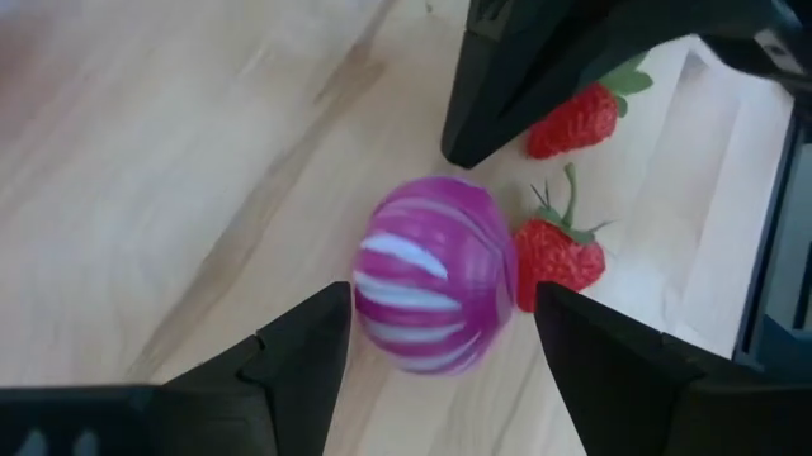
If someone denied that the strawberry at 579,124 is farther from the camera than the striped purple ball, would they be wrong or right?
wrong
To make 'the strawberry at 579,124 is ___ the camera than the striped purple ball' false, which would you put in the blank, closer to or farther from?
closer to
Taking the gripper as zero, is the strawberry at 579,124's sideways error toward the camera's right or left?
right
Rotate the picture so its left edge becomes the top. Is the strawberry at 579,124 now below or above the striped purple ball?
below
